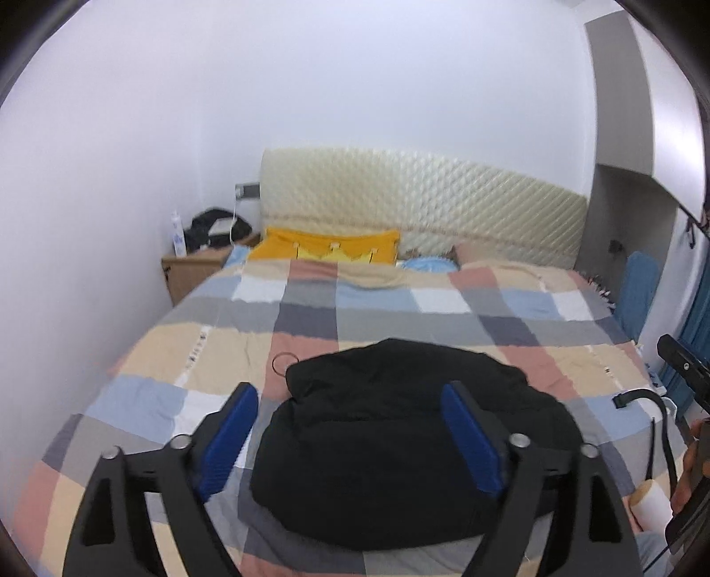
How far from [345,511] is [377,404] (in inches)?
5.87

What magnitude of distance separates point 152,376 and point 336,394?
47.5 cm

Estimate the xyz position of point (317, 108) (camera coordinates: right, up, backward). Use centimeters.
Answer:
(-16.3, 99.2, -105.9)

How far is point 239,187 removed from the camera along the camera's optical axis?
1325 mm

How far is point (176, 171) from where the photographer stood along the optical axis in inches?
42.62

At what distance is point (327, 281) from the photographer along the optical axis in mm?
944

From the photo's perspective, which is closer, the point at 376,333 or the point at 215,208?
the point at 376,333

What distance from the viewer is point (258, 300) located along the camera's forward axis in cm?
83.0

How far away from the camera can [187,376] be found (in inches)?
20.97

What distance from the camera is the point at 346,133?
1117 mm

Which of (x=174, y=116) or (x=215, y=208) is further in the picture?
(x=215, y=208)

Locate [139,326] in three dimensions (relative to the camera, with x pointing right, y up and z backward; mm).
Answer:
(-1021, -75, -1022)

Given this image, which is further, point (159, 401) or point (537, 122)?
point (537, 122)

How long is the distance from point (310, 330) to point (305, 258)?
0.39m

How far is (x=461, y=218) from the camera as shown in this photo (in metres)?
1.16

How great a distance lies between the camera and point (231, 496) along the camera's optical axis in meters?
0.31

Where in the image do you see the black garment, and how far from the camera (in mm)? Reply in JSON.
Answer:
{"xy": [400, 444], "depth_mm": 273}

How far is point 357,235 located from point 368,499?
1.13 metres
